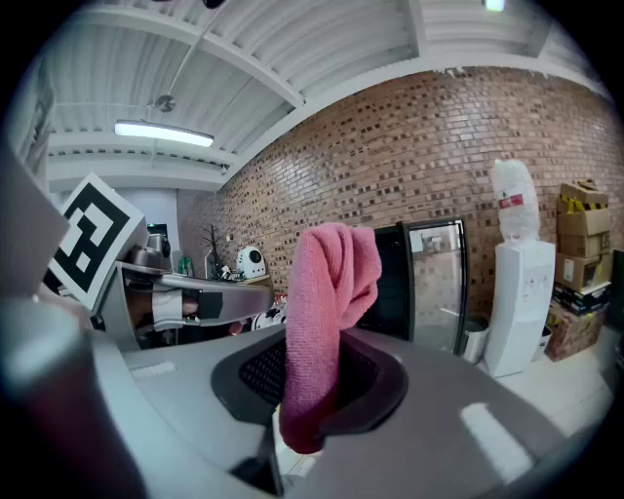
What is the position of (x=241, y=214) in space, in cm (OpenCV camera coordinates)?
(-111.2, -55.6, 209.6)

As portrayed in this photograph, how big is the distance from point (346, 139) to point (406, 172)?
1.995ft

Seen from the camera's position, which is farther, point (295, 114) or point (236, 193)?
point (236, 193)

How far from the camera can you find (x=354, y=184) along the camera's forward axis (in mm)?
1157

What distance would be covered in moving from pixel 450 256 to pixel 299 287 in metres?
0.903

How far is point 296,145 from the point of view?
1412 mm

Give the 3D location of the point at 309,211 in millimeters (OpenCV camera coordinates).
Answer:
(-41, -388, 1429)

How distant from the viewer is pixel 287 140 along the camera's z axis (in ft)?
4.841

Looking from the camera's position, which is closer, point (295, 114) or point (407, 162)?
point (407, 162)

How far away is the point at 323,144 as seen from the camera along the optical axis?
125.0cm

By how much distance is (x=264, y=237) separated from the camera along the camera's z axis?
1.840 meters

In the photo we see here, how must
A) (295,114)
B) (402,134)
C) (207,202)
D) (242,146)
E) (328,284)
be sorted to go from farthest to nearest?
(207,202) > (242,146) > (295,114) > (402,134) > (328,284)

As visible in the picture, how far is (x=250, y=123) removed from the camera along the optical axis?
160.4 cm

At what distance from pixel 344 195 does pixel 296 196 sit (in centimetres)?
53.0

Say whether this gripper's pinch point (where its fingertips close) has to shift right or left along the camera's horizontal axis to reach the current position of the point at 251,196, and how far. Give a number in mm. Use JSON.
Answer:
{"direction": "left", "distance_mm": 879}

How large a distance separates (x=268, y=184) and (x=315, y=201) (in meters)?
0.748

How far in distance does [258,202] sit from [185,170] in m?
1.556

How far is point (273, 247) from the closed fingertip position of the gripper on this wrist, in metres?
1.736

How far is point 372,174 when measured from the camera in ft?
3.483

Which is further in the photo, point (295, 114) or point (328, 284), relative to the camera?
point (295, 114)

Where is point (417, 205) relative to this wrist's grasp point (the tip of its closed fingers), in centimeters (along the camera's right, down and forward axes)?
(76.4, -38.8, 81.1)

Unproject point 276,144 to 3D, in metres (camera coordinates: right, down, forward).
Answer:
(-0.463, -1.324, 1.570)

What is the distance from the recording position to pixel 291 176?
1501mm

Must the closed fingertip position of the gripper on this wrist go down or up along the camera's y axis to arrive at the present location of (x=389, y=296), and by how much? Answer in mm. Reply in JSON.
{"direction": "down", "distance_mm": 301}

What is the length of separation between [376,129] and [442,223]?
97.1cm

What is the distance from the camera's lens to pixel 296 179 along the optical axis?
146.5 centimetres

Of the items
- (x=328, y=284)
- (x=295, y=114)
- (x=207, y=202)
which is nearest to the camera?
(x=328, y=284)
